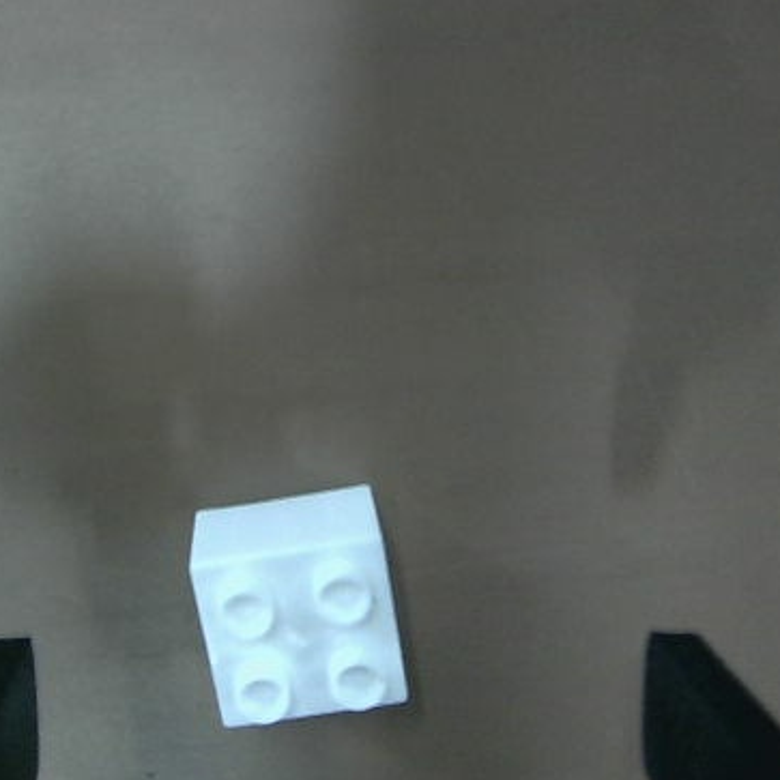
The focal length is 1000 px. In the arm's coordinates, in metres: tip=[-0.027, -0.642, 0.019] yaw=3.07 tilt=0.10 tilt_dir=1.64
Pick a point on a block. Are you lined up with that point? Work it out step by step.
Block: pixel (289, 574)
Spot straight below the gripper: (343, 633)
Gap right in the picture ≈ -0.009 m
Gap up in the picture ≈ 0.009 m
Picture right, in the arm's axes = (cos(yaw), sin(yaw)) = (cos(3.07), sin(3.07)) = (-0.997, 0.072)
Picture up, in the arm's axes = (-sin(yaw), cos(yaw)) = (-0.072, -0.997)
Move = gap right · picture right + gap up · picture up = -0.009 · (-0.997, 0.072) + 0.009 · (-0.072, -0.997) = (0.008, -0.010) m
Goal = tip + move = (-0.027, -0.642) + (0.008, -0.010) = (-0.019, -0.652) m
Length of the move = √(0.008² + (-0.010)²) = 0.013 m
Lined up (within 0.02 m)? 0.013 < 0.02, so yes
